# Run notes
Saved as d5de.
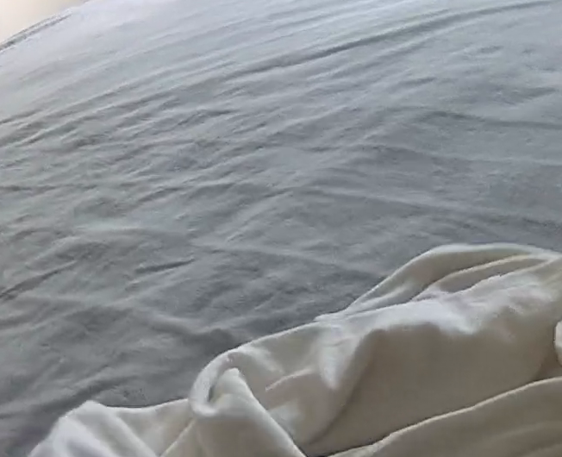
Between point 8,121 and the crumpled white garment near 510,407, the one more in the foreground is the crumpled white garment near 510,407.
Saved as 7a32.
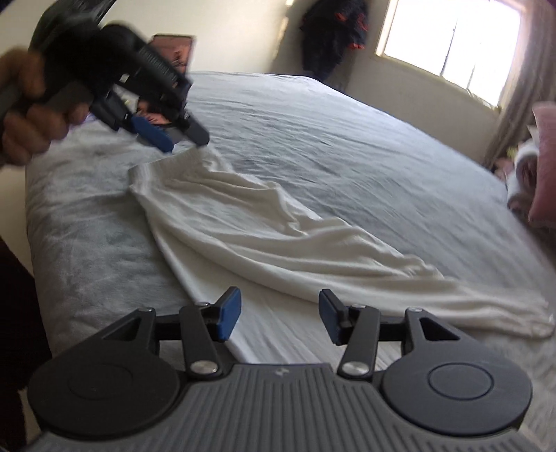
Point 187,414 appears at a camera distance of 39 mm.
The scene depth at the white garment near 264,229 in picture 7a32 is 254 mm.
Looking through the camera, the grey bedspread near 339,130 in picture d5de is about 415 mm away.
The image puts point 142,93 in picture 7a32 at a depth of 147 mm.
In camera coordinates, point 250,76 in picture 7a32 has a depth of 1233 mm.
